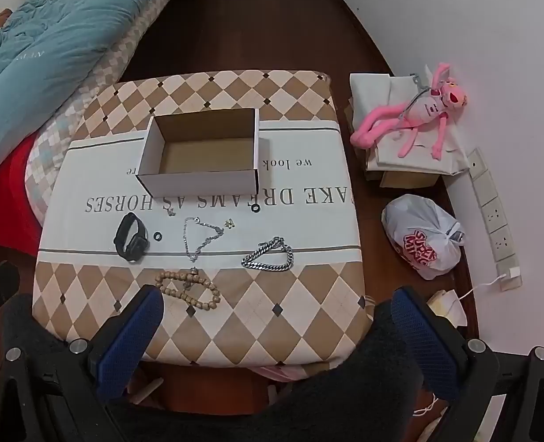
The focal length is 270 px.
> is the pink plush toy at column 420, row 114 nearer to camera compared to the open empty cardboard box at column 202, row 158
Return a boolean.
False
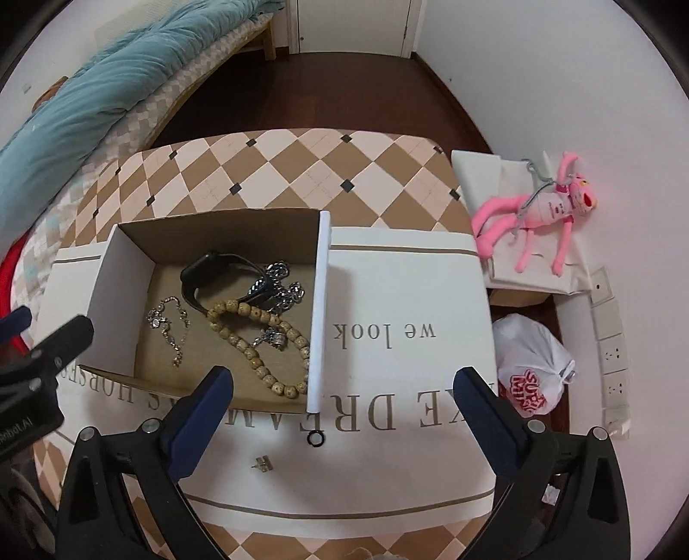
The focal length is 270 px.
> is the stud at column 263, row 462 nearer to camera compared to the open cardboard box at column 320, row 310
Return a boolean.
False
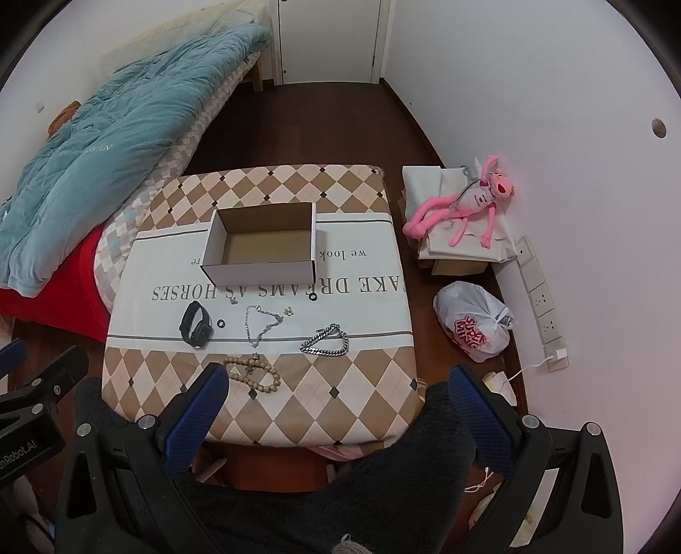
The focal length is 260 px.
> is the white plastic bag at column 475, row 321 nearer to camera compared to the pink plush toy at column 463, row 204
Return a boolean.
True
